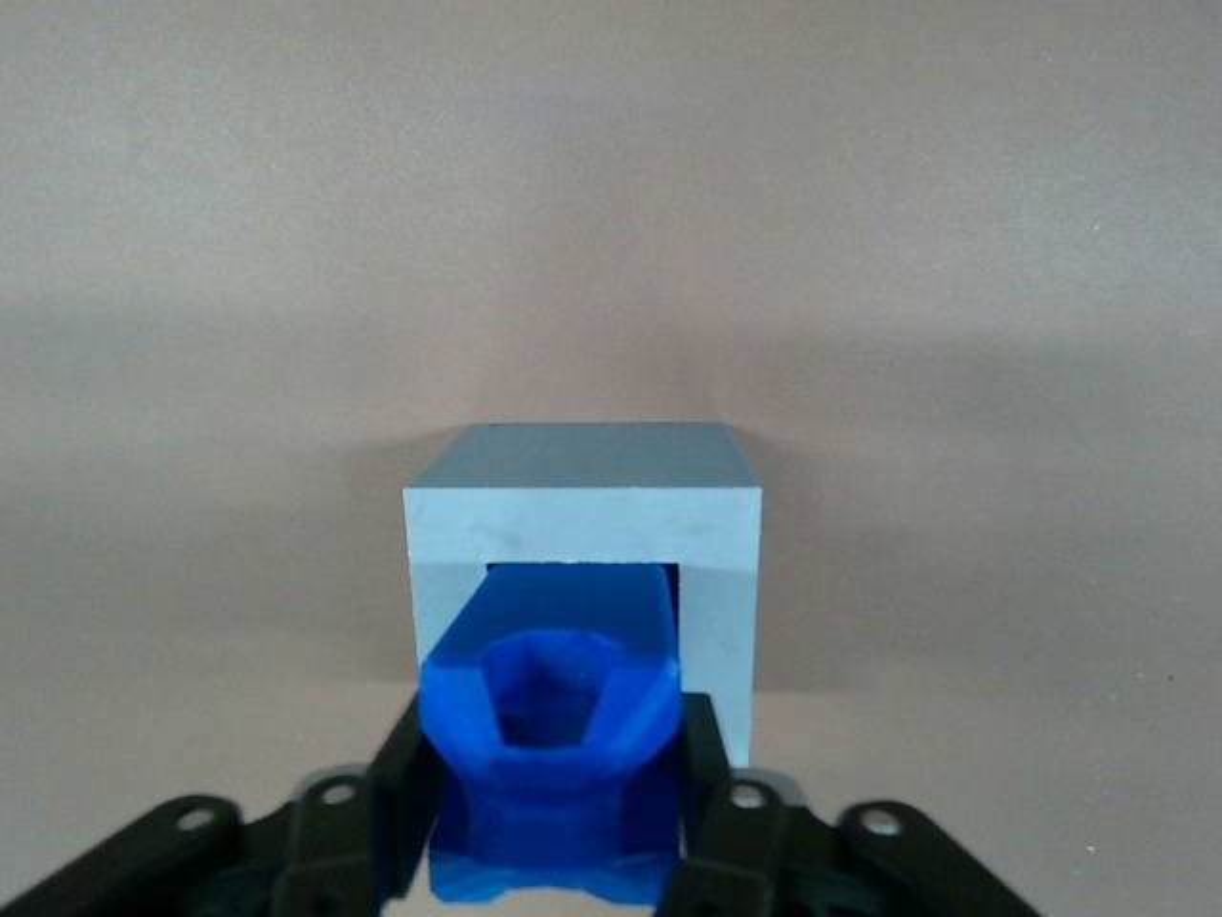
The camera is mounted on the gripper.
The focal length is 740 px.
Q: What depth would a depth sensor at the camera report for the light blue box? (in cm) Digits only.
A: 18.3
